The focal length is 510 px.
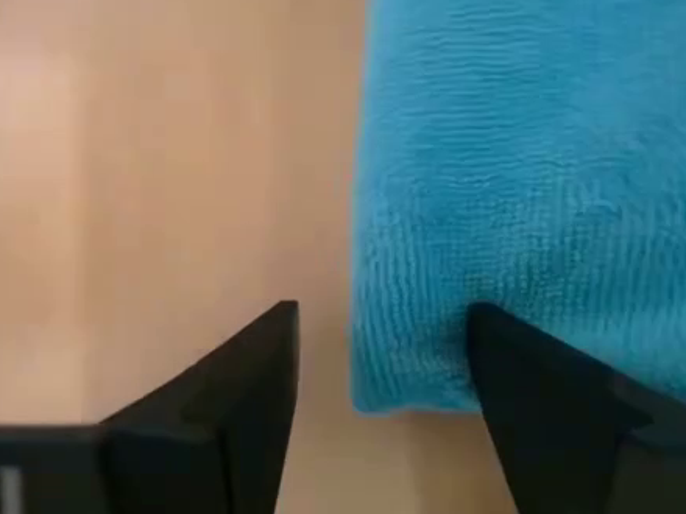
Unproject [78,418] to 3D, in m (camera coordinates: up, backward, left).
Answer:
(-0.047, -0.145, 0.077)

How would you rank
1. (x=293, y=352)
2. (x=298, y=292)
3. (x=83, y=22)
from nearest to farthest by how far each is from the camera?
1. (x=293, y=352)
2. (x=298, y=292)
3. (x=83, y=22)

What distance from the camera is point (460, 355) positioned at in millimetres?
113

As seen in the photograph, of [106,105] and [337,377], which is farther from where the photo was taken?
[106,105]

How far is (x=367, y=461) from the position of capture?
122mm

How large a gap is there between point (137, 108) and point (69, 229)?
0.042 meters

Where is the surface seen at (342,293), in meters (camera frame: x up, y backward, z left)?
(-0.009, -0.125, 0.000)

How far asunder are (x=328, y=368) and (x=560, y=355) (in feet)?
0.193

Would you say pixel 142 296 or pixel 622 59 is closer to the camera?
pixel 622 59

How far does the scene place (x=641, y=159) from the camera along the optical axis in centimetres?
10.6

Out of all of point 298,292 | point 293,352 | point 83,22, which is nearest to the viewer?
point 293,352

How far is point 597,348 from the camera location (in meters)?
0.107

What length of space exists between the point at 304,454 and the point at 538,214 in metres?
0.079

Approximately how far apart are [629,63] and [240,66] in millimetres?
93

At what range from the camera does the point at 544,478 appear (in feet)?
0.253

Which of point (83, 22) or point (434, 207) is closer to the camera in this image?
point (434, 207)

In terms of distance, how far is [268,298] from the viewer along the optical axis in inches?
5.13

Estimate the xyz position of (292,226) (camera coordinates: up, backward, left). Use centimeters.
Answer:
(0.8, -12.9, 1.3)

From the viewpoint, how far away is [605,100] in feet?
0.356

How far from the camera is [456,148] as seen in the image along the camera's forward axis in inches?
4.46

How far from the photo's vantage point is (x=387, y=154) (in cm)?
11.5

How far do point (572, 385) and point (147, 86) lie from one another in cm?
13.3

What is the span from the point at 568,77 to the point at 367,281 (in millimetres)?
63
